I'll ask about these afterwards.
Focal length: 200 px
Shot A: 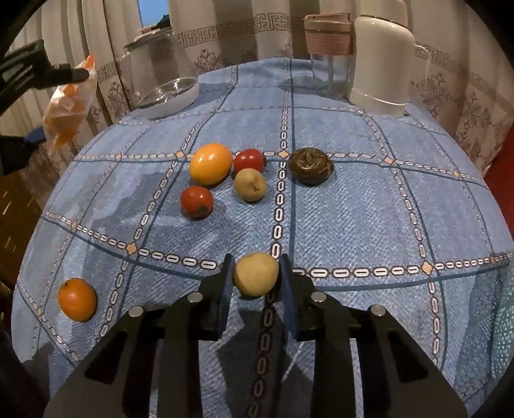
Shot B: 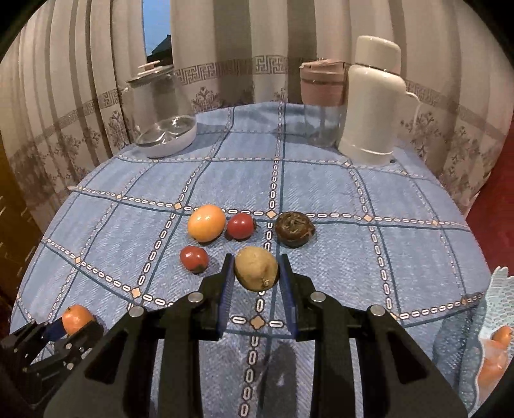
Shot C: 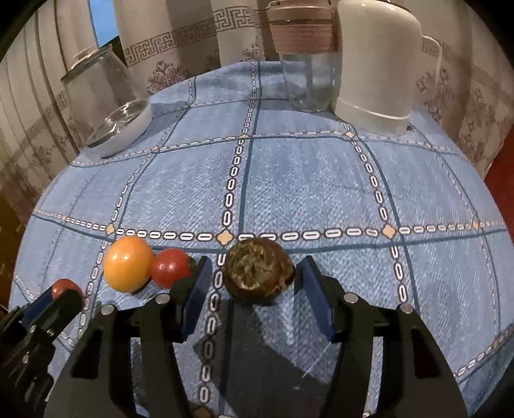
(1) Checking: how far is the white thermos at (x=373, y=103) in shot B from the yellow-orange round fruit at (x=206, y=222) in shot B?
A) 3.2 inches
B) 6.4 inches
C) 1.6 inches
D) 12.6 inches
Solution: D
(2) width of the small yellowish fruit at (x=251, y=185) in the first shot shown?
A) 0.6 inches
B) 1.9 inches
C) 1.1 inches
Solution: C
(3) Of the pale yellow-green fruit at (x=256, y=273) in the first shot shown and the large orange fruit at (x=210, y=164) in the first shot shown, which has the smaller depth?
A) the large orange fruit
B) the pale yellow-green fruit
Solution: B
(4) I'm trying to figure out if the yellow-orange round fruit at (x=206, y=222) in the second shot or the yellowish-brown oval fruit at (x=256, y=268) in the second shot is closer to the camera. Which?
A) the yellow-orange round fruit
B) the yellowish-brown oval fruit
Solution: B
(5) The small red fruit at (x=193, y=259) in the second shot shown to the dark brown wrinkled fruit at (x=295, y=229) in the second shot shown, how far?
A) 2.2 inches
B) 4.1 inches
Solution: B
